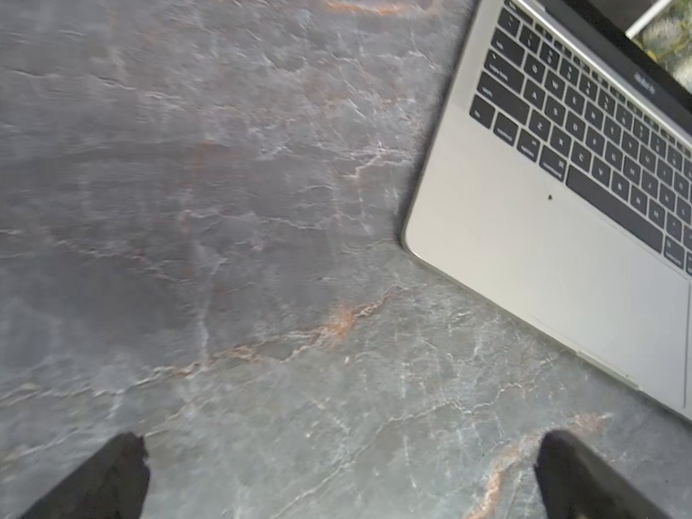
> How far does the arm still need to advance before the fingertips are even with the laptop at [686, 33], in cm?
25.8 centimetres
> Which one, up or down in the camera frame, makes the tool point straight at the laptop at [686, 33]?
Up
